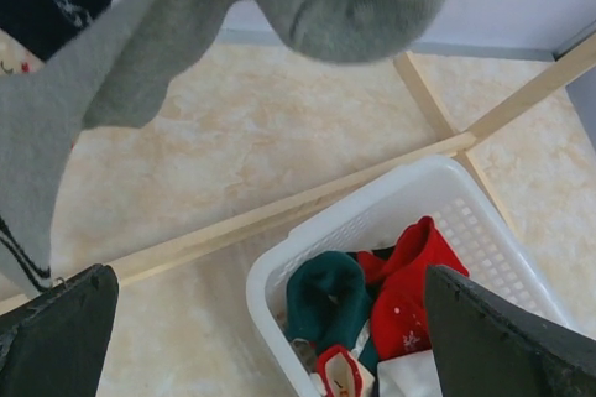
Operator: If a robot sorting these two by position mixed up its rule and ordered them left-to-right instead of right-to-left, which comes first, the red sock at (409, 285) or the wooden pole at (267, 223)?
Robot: the wooden pole
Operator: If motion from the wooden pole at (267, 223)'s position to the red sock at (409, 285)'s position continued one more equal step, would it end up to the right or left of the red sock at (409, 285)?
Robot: right
